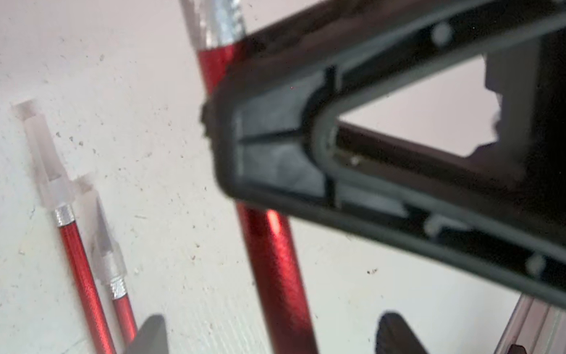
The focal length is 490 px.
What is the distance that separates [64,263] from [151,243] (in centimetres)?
4.3

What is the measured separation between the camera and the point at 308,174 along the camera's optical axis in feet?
0.24

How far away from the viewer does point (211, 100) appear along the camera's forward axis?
0.217 feet

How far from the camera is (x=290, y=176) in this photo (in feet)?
0.23

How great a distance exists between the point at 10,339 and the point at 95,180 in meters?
0.07

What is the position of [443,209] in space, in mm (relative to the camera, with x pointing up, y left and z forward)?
(-4, -23, 74)

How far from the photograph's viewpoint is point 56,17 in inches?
8.94

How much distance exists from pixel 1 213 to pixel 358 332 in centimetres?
24.3

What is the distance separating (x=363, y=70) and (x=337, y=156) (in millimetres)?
12

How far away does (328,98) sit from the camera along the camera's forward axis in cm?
6.8

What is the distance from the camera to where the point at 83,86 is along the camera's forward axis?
0.773 feet

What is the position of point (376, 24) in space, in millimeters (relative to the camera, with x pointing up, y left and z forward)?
(20, -13, 64)

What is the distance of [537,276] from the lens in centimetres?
7.6

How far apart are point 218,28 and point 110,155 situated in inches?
7.71

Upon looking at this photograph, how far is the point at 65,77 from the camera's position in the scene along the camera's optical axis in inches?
9.06

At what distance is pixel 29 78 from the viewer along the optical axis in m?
0.22

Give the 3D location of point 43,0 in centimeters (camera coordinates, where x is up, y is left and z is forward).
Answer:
(8.1, 11.7, 22.3)
